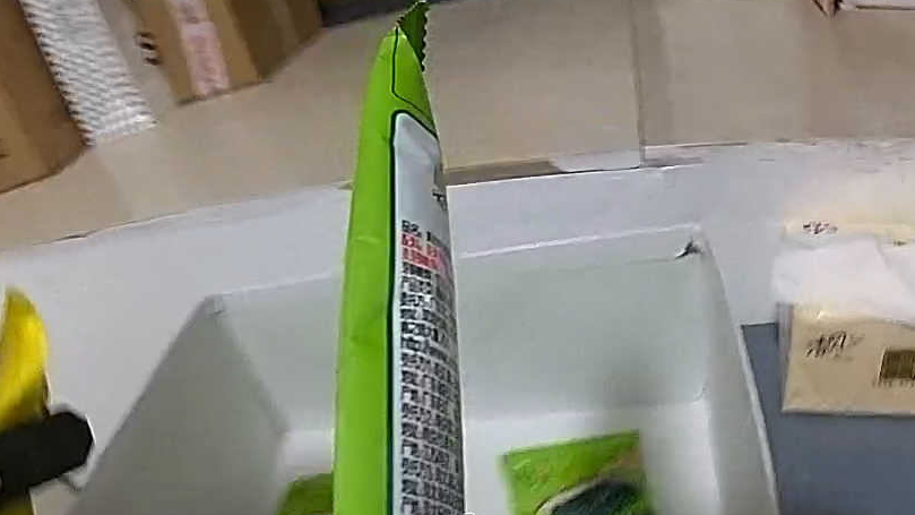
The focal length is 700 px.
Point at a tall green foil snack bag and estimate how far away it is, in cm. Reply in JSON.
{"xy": [400, 494], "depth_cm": 8.0}
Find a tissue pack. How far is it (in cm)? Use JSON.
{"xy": [897, 319], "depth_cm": 28.1}
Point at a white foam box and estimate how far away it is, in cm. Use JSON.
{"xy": [595, 335], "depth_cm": 36.1}
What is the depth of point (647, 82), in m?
0.448
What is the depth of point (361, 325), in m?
0.090
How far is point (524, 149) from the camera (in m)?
0.411
